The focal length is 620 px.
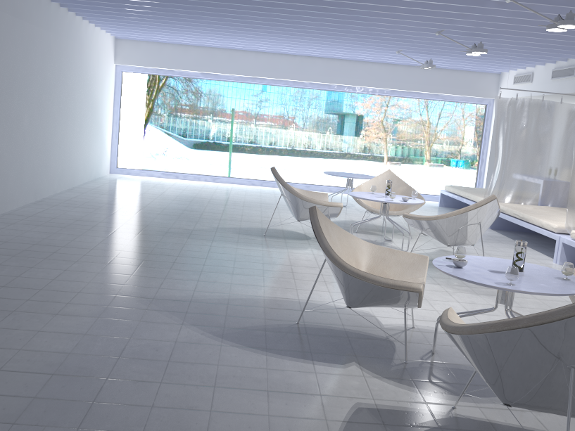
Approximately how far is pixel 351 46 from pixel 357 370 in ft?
23.3

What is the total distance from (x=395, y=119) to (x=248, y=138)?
314cm

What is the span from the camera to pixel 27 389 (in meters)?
2.71

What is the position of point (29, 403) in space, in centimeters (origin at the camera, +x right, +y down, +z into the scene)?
(-107, 78, 259)

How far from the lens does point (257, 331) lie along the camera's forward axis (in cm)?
374

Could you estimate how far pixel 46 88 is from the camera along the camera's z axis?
765cm

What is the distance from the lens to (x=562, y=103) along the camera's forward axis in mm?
8776

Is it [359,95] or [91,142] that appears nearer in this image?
[91,142]

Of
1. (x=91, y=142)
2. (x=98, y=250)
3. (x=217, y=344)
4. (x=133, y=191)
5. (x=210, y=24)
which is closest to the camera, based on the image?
(x=217, y=344)

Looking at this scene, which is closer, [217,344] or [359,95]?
[217,344]

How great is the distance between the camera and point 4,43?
6283mm

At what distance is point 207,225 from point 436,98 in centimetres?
623

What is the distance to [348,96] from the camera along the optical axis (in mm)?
13139

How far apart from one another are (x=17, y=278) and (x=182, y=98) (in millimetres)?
9115

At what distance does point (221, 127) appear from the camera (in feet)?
43.0

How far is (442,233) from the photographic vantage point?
5.95 meters

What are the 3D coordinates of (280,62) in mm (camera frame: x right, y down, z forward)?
(-128, -2765, 11234)

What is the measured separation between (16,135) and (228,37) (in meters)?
4.05

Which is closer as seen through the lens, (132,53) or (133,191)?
(133,191)

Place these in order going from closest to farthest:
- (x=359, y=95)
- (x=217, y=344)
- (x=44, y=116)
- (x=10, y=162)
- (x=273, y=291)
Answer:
(x=217, y=344) < (x=273, y=291) < (x=10, y=162) < (x=44, y=116) < (x=359, y=95)

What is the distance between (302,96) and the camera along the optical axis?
13.1 meters

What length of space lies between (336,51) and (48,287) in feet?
23.7

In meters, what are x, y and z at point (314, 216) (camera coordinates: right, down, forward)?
(0.17, 0.00, 3.78)
